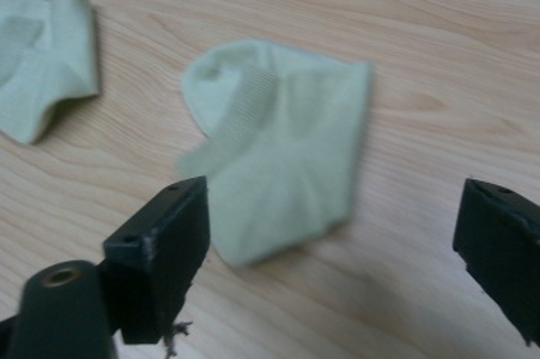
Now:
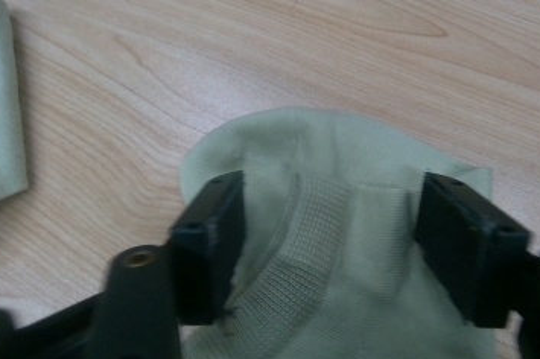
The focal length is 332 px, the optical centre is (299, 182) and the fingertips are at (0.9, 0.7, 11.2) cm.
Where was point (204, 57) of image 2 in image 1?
[203, 22]
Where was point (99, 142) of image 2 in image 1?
[139, 71]
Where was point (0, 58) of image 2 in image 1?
[86, 26]
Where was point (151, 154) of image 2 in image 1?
[168, 75]
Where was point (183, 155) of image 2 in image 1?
[185, 74]
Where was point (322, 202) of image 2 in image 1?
[257, 83]
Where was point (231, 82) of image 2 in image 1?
[218, 34]
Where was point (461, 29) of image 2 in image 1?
out of view
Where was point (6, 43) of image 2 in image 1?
[89, 20]
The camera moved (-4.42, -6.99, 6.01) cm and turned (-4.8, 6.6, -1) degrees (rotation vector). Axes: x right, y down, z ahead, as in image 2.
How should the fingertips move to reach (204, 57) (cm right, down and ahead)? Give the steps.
In image 1: (203, 22)
Lens distortion: small
Corrected for the turn = (203, 22) rotated by (4.8, -6.6, 1) degrees = (158, -24)
Shift in y = -24 − 57 = -81 px
Pixels from centre = -24 − 182 = -206 px
Depth = (focal length × move down − pixels from centre × move ahead) / shift = (332 × (-6.99) − (-206) × 6.01) / (-81) = (-2320.68 − (-1238.06)) / (-81) = -1082.62 / (-81) = 13.4 cm
Right of the camera = (x − centre x) × depth / focal length = (204 − 299) × 13.4 / 332 = -3.8 cm
Down from the camera = (y − centre y) × depth / focal length = (57 − 182) × 13.4 / 332 = -5.0 cm
Offset = (right, down, depth) − fingertips = (-3.8, -5.0, 13.4) − (0.9, 0.7, 11.2) = (-4.7, -5.7, 2.2) cm
Between the fingers? no
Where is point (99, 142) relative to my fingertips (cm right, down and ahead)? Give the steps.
In image 1: (139, 71)
Lens distortion: small
Corrected for the turn = (139, 71) rotated by (4.8, -6.6, 1) degrees = (85, 27)
Shift in y = 27 − 142 = -115 px
Pixels from centre = 27 − 182 = -155 px
Depth = (focal length × move down − pixels from centre × move ahead) / shift = (332 × (-6.99) − (-155) × 6.01) / (-115) = (-2320.68 − (-931.55)) / (-115) = -1389.13 / (-115) = 12.1 cm
Right of the camera = (x − centre x) × depth / focal length = (99 − 299) × 12.1 / 332 = -7.3 cm
Down from the camera = (y − centre y) × depth / focal length = (142 − 182) × 12.1 / 332 = -1.5 cm
Offset = (right, down, depth) − fingertips = (-7.3, -1.5, 12.1) − (0.9, 0.7, 11.2) = (-8.2, -2.2, 0.9) cm
Between the fingers? no
